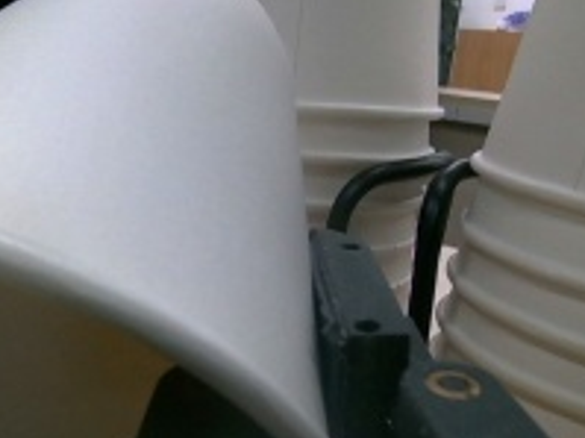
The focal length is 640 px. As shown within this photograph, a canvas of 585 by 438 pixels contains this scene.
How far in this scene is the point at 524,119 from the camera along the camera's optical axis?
16.1cm

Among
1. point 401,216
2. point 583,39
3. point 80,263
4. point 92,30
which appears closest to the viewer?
point 80,263

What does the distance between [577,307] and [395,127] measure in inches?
3.00

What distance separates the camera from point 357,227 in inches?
7.86

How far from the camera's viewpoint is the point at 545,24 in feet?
0.525

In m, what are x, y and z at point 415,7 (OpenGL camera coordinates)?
(0.037, 0.064, -0.199)

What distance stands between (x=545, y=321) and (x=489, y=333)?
1.6cm

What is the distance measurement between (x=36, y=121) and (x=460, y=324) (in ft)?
0.467

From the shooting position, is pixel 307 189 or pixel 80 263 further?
pixel 307 189

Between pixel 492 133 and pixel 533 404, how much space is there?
70 mm

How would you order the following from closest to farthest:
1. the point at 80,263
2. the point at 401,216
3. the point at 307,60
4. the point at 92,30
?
the point at 80,263 → the point at 92,30 → the point at 307,60 → the point at 401,216

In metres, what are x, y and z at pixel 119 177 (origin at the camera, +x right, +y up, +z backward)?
(-0.015, 0.004, -0.055)

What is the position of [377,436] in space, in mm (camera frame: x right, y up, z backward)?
(9, -24, -70)

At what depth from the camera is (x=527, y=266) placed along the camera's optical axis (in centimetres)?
15.4

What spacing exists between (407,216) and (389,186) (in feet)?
0.054

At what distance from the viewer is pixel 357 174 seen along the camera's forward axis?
0.625 feet

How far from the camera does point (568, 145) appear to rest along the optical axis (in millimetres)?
149

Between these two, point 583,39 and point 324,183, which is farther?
point 324,183

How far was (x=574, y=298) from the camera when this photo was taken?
0.148 m

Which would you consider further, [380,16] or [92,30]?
[380,16]

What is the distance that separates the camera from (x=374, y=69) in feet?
0.632

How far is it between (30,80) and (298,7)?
0.137 metres

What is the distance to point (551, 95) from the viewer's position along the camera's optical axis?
15.5 centimetres
